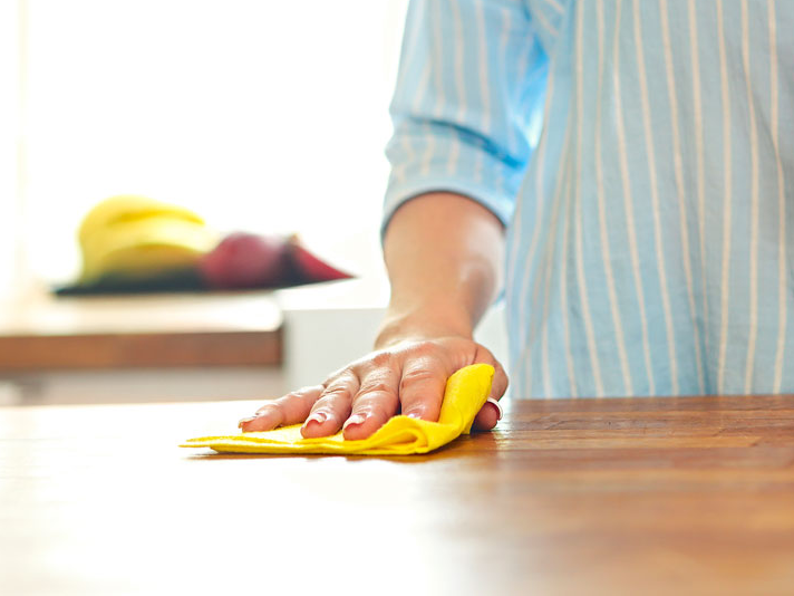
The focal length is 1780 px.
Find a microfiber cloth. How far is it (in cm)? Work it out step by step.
Pixel: (385, 436)
Edge pixels: (182, 445), (482, 407)
Size in the image = √((482 - 182)² + (445 - 407)²) = 302 px
Actual size ≈ 14.4 cm
Distance from the camera = focal length · actual size / size in the image = 1780 · 14.4 / 302 = 84.9 cm
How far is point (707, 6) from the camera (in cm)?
110.2
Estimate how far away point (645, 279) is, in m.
1.123
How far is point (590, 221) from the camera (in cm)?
113.2
